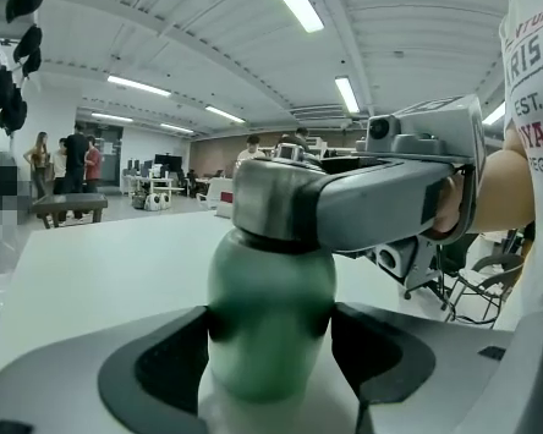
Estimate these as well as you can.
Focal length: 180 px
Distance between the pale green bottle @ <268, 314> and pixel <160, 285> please The segment joining the pale green bottle @ <268, 314> and pixel <160, 285> has a length of 0.201m.
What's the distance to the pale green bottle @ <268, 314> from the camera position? Looking through the camera, the pale green bottle @ <268, 314> is about 0.066m away.
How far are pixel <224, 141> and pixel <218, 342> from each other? The direct distance between pixel <224, 141> and pixel <218, 342> works out to 5.981m.
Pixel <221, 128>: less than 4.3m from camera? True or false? false
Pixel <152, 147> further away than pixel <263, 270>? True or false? true
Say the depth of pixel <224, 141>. Pixel <224, 141> appears at a camera distance of 5.364m.
